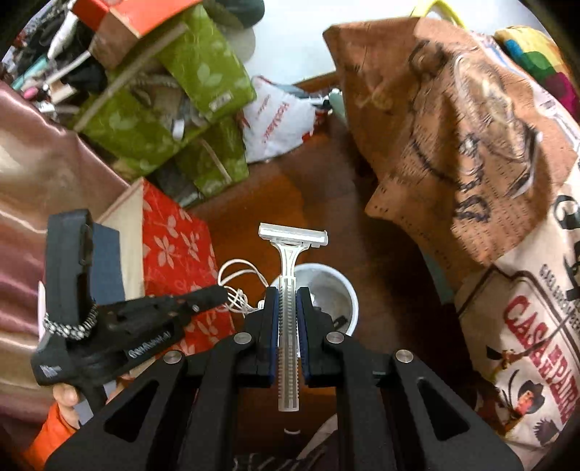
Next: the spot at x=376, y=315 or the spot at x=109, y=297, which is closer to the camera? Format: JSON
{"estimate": "spot at x=109, y=297"}
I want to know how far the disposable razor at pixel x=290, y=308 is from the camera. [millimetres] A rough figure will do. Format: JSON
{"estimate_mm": 111}
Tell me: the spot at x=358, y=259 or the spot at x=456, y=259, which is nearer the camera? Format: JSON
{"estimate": "spot at x=456, y=259"}
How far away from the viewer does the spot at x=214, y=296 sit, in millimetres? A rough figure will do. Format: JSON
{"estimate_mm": 178}
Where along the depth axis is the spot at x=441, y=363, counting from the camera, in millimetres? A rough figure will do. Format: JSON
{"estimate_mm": 412}
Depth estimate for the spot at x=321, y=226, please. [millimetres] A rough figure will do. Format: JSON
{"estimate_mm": 660}
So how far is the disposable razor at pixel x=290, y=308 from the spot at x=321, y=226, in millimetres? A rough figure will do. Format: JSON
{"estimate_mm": 565}
